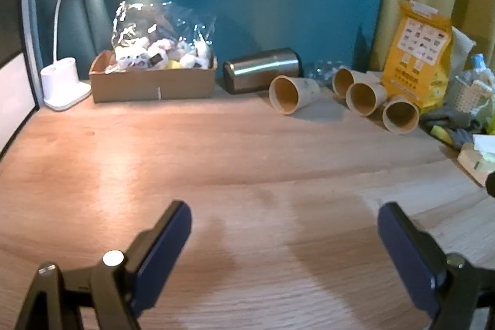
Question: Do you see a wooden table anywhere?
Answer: Yes

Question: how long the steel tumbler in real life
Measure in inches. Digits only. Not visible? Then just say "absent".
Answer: 6.8

